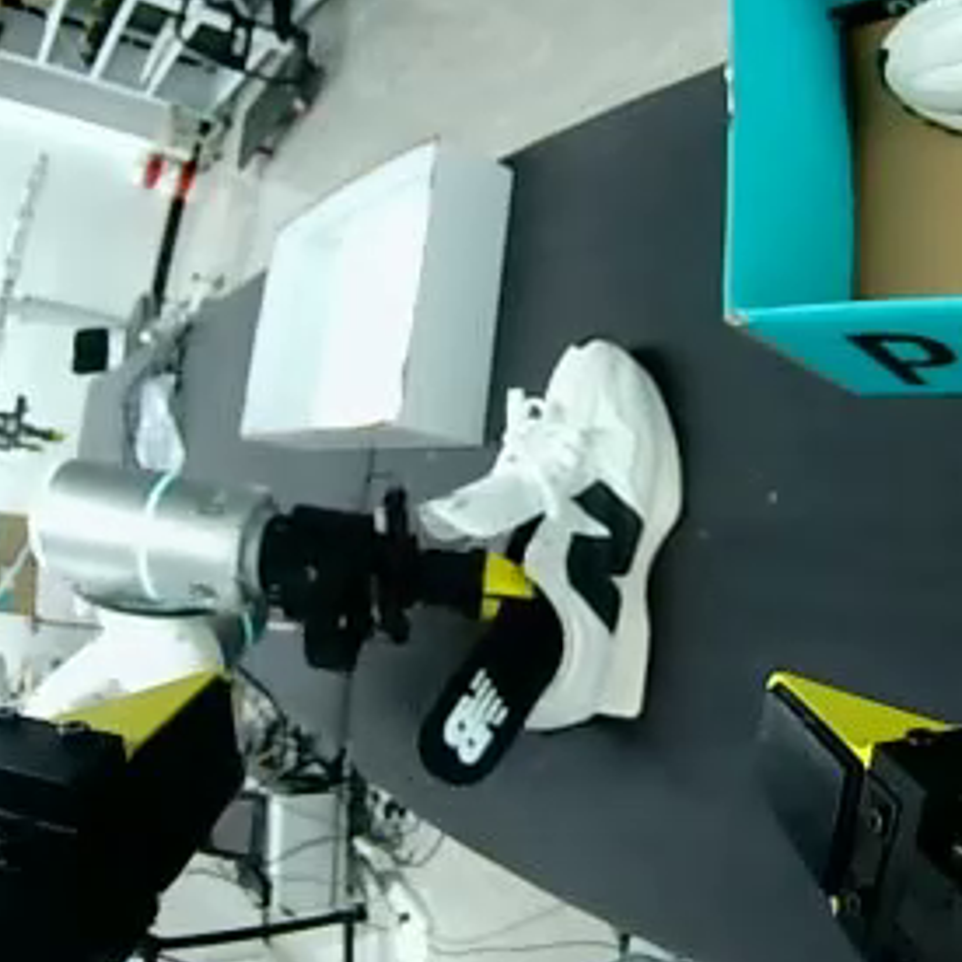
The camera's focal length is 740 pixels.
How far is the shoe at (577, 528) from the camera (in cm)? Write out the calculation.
Actual size ≈ 21.8 cm
Endpoints: (511, 398), (645, 663)
Size in the image = √((645 − 511)² + (663 − 398)²) = 297 px
Depth = focal length × actual size / size in the image = 740 × 21.8 / 297 = 54.3 cm
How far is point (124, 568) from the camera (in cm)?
47.6
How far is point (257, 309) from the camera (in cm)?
123.8
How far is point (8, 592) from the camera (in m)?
3.56
